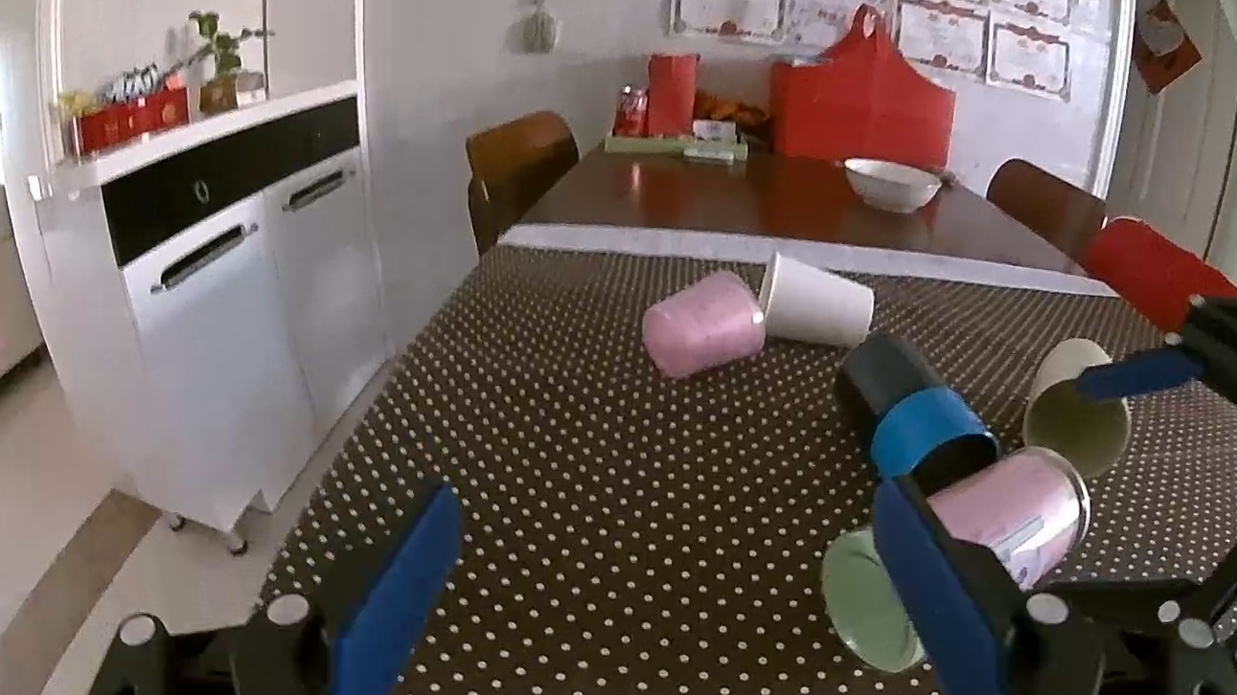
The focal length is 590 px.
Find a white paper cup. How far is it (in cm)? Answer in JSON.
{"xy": [817, 312], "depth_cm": 46.1}
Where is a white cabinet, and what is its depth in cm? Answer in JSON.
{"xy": [228, 283], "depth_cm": 96.6}
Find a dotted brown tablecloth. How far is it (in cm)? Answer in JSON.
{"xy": [621, 551], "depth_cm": 28.7}
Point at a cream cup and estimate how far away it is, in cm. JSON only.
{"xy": [1076, 422], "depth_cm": 34.9}
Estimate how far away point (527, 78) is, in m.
1.38
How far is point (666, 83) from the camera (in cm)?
123.5
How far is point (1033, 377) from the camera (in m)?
0.46
